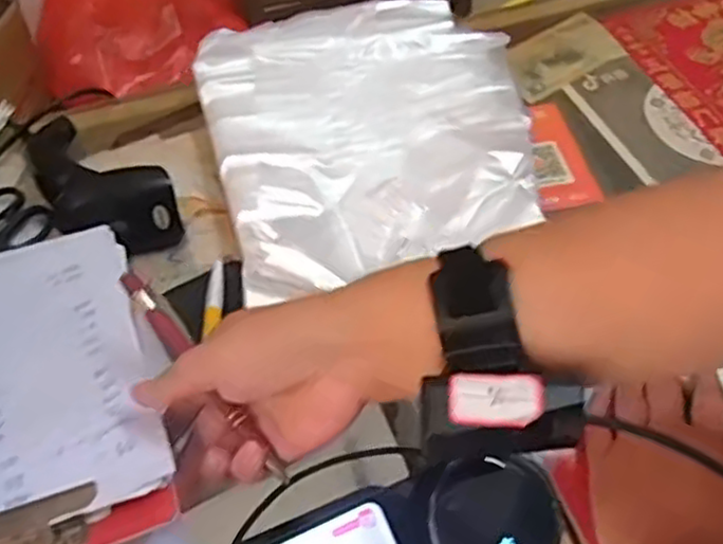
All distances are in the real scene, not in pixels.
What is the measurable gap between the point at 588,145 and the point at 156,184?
0.37 m

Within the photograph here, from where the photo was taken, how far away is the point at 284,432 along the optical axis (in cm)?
38.6

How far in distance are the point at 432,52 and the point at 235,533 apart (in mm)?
423

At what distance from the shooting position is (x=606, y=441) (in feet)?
1.54

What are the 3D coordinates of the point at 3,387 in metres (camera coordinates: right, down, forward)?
(-0.210, 0.068, 0.434)

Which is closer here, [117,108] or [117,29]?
[117,108]

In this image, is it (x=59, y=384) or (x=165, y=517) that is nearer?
(x=165, y=517)

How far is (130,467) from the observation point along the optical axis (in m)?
0.39

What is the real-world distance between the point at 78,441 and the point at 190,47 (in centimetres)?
163.3

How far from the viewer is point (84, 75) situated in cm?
170.2

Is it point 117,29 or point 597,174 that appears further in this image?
point 117,29

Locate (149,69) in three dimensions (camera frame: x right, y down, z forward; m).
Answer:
(-0.512, -0.489, 1.796)

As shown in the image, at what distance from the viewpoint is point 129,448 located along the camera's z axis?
39.8cm

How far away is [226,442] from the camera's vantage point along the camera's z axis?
412mm

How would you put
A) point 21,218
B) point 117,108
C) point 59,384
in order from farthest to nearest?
point 117,108, point 21,218, point 59,384

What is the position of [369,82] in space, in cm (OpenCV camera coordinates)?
(0.7, -16.0, 62.9)

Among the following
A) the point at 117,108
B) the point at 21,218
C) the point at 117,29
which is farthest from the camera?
the point at 117,29

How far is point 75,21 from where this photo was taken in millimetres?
1668

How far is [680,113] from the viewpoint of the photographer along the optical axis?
2.221ft

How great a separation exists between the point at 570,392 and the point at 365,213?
10.62 inches

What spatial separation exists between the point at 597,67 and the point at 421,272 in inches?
17.62

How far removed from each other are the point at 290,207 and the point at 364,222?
0.191 feet

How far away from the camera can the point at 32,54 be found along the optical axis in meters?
1.69
